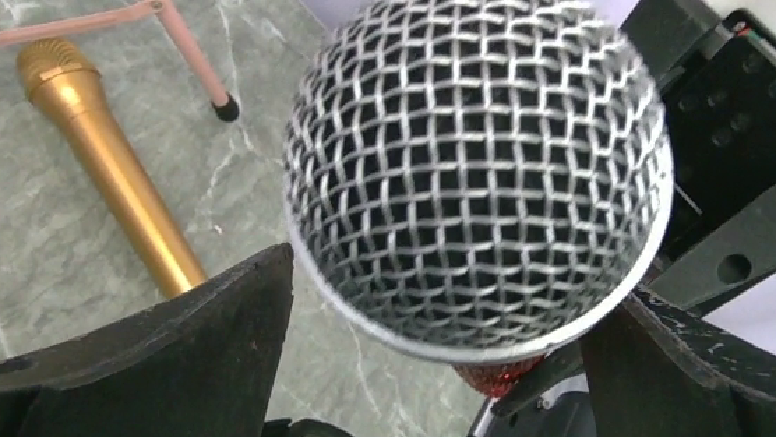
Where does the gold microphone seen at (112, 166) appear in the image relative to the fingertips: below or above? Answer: Above
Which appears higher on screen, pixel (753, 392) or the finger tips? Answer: The finger tips
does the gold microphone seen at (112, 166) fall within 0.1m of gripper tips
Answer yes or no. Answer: No
